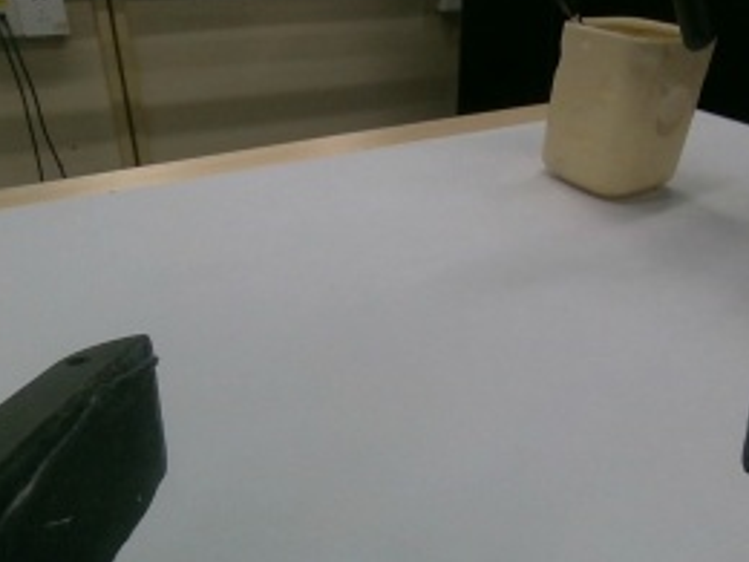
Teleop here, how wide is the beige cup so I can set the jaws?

Approximately 3.7 in.

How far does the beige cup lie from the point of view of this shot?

Estimated at 15.8 in.

